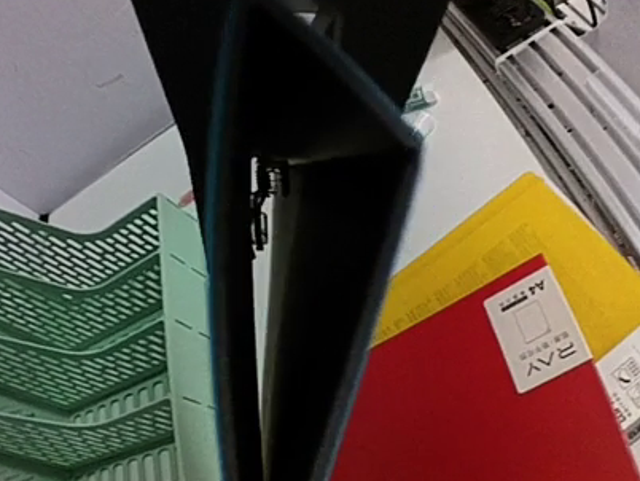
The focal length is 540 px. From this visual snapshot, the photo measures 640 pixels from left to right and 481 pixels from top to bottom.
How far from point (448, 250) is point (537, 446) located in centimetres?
19.9

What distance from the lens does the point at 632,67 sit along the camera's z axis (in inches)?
17.75

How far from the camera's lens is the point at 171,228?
1.872ft

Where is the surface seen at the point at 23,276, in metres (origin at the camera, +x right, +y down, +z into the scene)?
(-0.313, 0.040, 0.514)

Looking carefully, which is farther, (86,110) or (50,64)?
(86,110)

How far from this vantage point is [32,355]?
50.0 cm

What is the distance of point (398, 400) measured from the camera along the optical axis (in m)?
0.412

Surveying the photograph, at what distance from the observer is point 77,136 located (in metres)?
0.810

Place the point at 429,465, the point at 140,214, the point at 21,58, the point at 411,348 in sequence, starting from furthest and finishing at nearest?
the point at 21,58 > the point at 140,214 > the point at 411,348 > the point at 429,465

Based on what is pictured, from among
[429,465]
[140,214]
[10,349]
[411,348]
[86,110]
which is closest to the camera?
[429,465]

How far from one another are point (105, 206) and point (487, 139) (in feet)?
1.899

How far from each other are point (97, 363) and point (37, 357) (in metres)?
0.066

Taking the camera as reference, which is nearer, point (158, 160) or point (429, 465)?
point (429, 465)

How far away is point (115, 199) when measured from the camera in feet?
2.593

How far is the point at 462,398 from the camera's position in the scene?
1.247 feet

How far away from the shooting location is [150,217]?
601mm

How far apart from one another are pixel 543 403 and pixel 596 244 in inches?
5.61

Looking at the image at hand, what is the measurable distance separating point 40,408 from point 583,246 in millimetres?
617

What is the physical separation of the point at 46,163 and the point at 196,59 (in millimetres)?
869

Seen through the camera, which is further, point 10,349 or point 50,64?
point 50,64

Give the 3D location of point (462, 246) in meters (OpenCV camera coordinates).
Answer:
(0.127, 0.005, 0.473)

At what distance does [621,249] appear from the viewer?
1.304 feet

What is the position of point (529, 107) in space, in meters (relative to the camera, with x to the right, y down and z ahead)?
(0.208, -0.128, 0.497)
